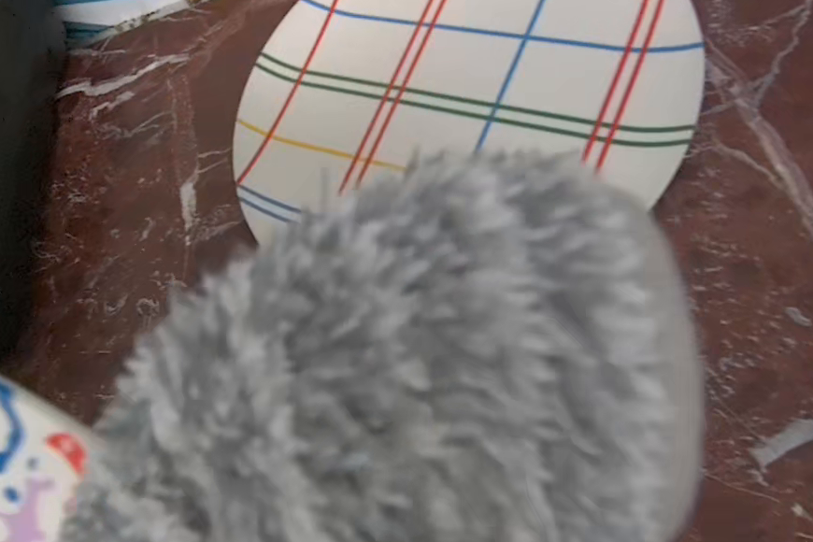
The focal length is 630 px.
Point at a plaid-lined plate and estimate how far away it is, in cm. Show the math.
Position in the image: (505, 28)
Edge pixels: (247, 83), (701, 41)
Span in pixels = sqrt((701 - 247)^2 + (83 - 41)^2) = 456 px
Actual span: about 25.4 cm
Distance = focal length * actual span / span in pixels = 630 * 25.4 / 456 = 35.1 cm
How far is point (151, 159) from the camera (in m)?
0.427
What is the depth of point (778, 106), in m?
0.299
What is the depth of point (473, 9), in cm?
37.1
